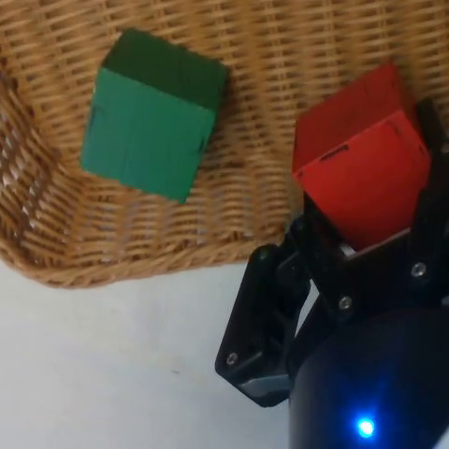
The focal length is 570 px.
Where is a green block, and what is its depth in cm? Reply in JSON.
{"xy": [158, 91], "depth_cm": 23.1}
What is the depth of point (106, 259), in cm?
30.4
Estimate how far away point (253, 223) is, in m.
0.288
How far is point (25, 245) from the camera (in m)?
0.298
